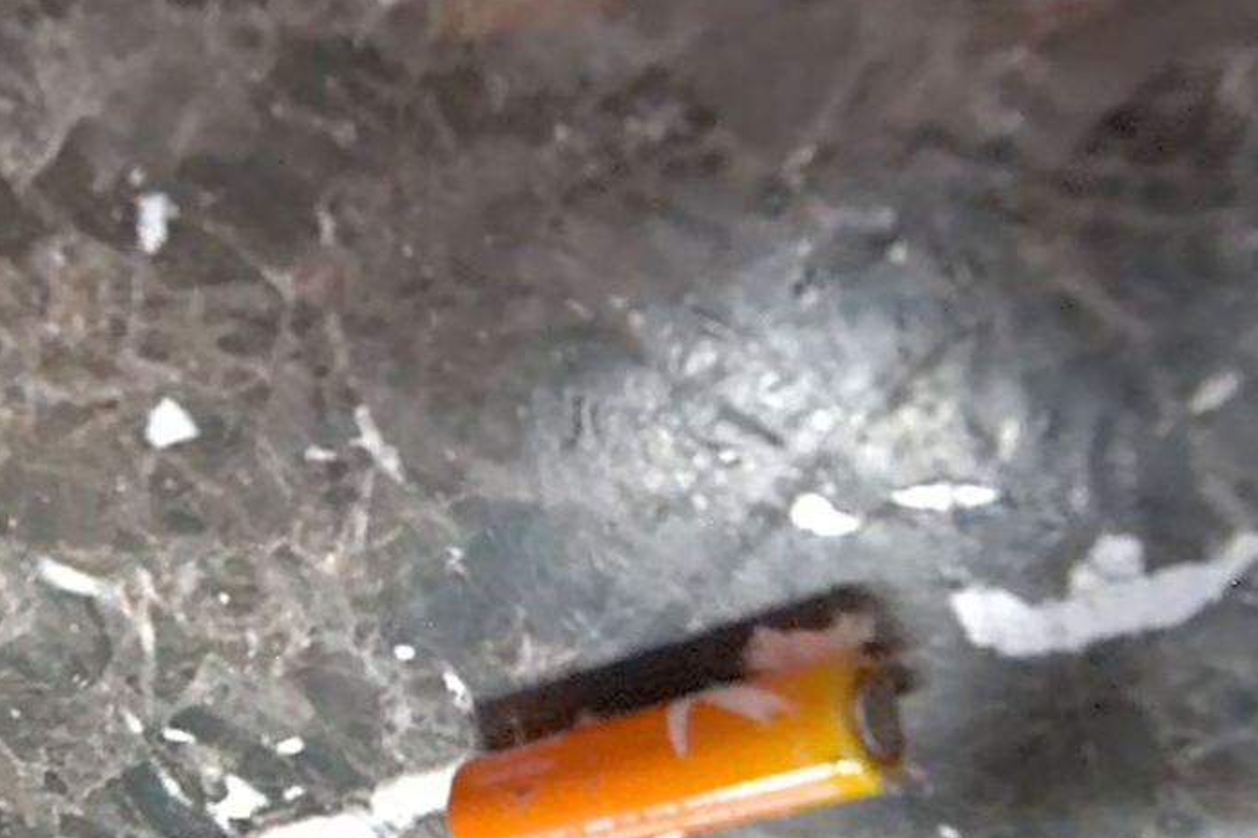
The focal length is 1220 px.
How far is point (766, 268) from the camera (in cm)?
8.5
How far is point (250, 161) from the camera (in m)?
0.096
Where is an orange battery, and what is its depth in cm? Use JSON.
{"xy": [757, 748], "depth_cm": 10.0}
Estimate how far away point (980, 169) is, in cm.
7.6
